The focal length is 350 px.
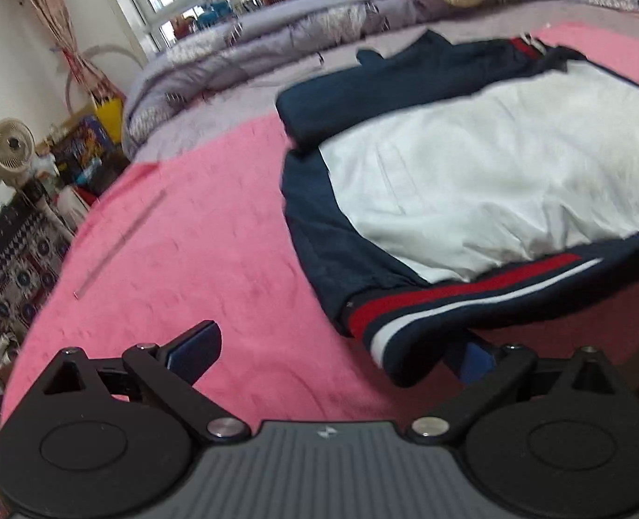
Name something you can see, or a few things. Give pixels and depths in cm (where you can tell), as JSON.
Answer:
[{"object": "pink blanket", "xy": [198, 243], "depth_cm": 34.5}, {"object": "thin ruler-like strip", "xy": [119, 243], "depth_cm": 43.8}, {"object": "rumpled lilac duvet", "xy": [282, 43], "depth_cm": 93.2}, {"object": "fan", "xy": [7, 150]}]

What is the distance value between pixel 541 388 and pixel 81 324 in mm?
397

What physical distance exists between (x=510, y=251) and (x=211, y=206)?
1.110 ft

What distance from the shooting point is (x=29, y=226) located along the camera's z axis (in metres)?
1.13

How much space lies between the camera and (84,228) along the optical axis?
1.714 ft

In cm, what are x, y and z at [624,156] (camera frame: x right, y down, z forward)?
(22.4, -7.3, 17.4)

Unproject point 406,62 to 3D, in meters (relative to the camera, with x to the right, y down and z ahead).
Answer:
(0.126, -0.288, 0.443)

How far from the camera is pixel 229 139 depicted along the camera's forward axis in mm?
591

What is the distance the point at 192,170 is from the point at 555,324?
21.50 inches

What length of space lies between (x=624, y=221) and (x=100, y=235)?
0.64 m

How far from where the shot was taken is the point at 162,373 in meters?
0.08

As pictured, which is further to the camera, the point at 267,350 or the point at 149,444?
the point at 267,350

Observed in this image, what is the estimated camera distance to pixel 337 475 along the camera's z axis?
1.97 inches

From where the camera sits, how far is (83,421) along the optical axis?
54 mm

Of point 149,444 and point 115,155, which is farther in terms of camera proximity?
point 115,155

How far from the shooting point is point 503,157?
0.22 meters

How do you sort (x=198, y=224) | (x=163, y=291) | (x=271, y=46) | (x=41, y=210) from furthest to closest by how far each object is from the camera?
(x=41, y=210), (x=271, y=46), (x=198, y=224), (x=163, y=291)

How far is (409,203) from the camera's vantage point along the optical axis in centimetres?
23.0
